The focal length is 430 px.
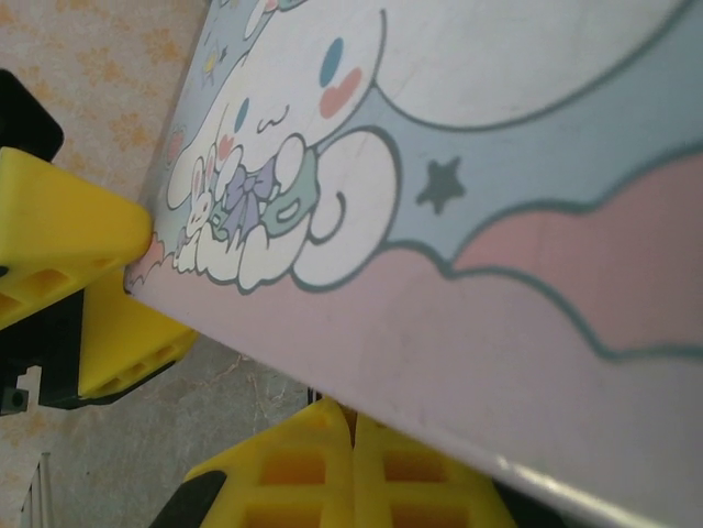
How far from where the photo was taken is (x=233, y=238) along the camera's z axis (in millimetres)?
81

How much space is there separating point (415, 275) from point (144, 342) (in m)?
0.162

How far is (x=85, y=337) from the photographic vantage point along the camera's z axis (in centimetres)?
17.8

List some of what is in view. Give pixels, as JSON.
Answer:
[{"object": "key", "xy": [311, 393]}]

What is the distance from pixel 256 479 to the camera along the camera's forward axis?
63 millimetres

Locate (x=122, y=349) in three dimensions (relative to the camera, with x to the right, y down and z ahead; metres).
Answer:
(-0.095, 0.036, 0.174)

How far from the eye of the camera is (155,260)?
11.7cm

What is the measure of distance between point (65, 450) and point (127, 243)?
1.656ft

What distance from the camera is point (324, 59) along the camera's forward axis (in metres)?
0.072

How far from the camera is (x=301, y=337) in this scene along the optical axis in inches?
2.22

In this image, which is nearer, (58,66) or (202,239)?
(202,239)

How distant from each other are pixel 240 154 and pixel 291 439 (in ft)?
0.186

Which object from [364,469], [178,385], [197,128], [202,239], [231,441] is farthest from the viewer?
[178,385]

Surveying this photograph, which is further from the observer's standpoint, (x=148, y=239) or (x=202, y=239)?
(x=148, y=239)

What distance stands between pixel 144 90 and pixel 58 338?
1.876 feet

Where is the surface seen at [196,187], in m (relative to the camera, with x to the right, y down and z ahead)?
(-0.040, -0.018, 0.106)

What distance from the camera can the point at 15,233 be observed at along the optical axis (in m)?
0.102

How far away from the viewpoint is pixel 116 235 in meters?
0.119
